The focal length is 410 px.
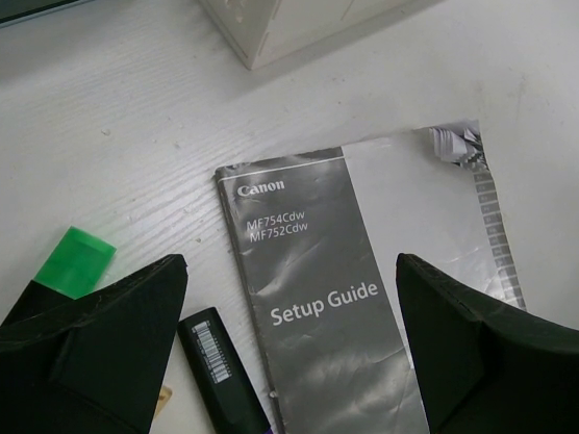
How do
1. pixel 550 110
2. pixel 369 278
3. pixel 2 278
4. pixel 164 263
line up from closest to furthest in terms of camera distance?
pixel 164 263 → pixel 2 278 → pixel 369 278 → pixel 550 110

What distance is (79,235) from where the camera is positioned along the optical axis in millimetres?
214

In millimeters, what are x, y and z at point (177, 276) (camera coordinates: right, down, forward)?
(-39, 21, 142)

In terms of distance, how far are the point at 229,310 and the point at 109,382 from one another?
148 mm

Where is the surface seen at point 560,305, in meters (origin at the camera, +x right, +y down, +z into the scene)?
(0.222, 0.072, 0.322)

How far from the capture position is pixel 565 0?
0.445 meters

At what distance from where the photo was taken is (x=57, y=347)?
2.94 inches

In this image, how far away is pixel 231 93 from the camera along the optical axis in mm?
279

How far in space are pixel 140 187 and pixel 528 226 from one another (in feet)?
0.998

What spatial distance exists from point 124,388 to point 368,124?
10.12 inches

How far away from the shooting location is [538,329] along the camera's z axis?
75 millimetres

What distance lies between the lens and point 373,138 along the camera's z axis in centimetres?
30.7

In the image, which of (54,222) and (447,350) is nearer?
(447,350)

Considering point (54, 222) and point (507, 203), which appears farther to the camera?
point (507, 203)

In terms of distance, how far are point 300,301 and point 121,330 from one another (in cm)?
15.6

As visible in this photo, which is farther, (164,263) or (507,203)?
(507,203)

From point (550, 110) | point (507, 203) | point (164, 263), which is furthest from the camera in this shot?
point (550, 110)

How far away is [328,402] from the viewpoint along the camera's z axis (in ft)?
0.773

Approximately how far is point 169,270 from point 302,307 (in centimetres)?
12.8

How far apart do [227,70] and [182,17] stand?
0.048 metres

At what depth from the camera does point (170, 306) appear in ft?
0.440

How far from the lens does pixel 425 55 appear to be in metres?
0.348

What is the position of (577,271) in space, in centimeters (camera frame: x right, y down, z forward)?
(24.7, 4.7, 33.8)
